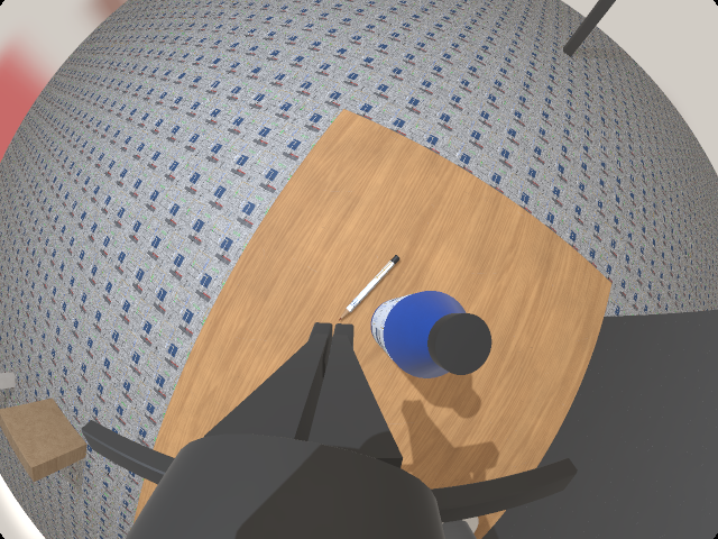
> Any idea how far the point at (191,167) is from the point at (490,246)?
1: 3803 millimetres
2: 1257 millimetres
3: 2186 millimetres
2
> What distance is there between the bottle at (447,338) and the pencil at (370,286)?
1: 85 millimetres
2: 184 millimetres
2
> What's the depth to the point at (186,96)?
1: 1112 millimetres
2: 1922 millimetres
1
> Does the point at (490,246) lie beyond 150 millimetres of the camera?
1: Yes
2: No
1
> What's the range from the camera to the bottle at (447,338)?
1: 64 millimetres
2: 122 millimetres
2
